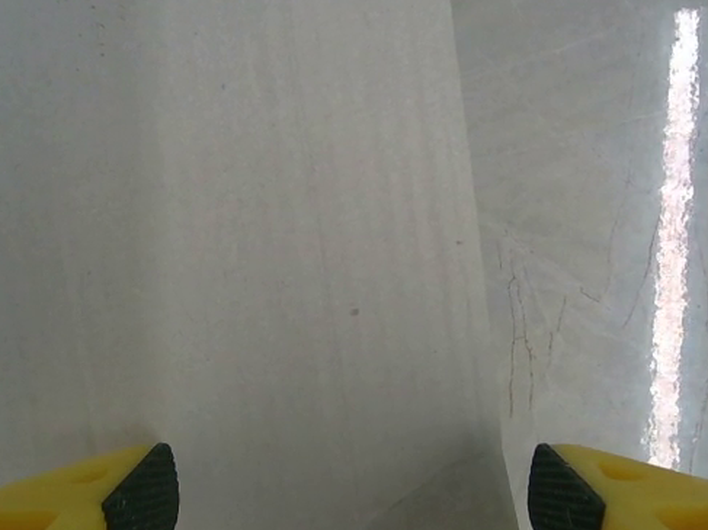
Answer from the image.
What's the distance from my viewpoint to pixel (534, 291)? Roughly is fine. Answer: 12 cm
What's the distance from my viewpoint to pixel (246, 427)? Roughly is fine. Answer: 9 cm
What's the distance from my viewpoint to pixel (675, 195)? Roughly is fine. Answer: 12 cm
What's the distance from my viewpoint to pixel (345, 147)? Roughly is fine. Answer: 9 cm
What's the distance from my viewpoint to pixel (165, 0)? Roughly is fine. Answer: 9 cm
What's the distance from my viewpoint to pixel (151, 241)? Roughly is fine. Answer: 9 cm
